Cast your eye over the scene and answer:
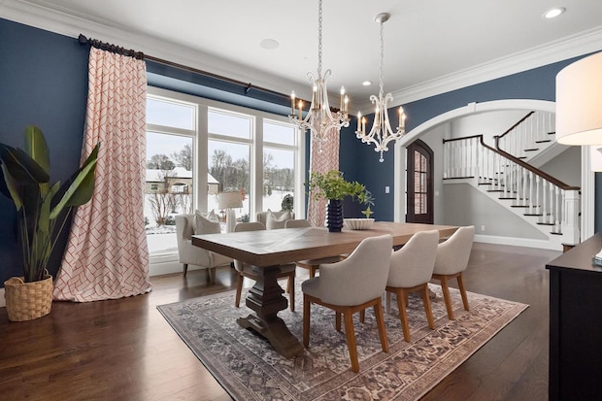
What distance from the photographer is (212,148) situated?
4.92m

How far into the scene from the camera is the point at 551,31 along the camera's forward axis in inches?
142

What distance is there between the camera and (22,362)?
77.7 inches

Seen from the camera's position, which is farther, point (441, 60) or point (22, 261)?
point (441, 60)

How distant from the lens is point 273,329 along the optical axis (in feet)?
7.23

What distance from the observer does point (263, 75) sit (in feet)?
16.0

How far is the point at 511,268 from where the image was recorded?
462cm

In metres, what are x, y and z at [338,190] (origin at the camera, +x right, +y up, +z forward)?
(0.36, 0.10, 2.89)

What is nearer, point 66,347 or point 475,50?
point 66,347

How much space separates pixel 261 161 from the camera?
540cm

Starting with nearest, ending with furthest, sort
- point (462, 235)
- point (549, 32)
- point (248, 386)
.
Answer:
1. point (248, 386)
2. point (462, 235)
3. point (549, 32)

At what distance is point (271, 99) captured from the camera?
5.11 m

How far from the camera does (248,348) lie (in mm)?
2175

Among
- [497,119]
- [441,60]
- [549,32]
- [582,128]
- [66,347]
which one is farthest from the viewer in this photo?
[497,119]

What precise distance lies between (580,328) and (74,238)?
13.3ft

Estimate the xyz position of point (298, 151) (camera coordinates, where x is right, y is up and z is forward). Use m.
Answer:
(-0.05, 0.96, 5.87)

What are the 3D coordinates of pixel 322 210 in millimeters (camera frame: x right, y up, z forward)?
(416, -181, 5725)

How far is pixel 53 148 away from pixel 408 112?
539 cm

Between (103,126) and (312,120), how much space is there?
96.9 inches

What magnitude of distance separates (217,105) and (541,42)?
15.1ft

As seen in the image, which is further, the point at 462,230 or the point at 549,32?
the point at 549,32

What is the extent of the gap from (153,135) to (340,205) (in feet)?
10.2

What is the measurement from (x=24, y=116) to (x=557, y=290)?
177 inches
